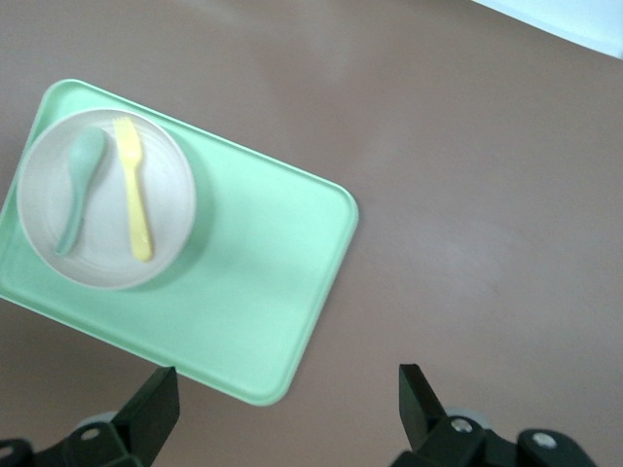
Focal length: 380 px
Query: Is the tray at pixel 264,281 to the left or right of the plate at pixel 170,185 in the image?
Result: right
Query: To put the tray at pixel 264,281 at the plate at pixel 170,185, which way in the frame must it move? Answer with up or down.
Result: up
